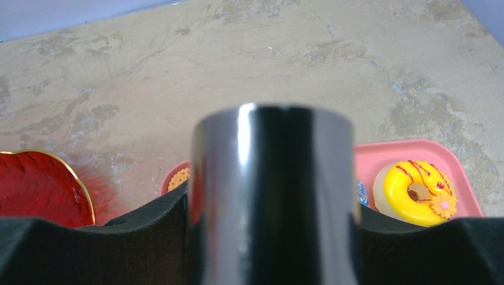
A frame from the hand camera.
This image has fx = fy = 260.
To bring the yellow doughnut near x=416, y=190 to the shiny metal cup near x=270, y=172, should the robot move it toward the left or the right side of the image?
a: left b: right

a: left

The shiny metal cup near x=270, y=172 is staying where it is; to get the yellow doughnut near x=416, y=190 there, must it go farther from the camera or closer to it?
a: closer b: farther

a: closer

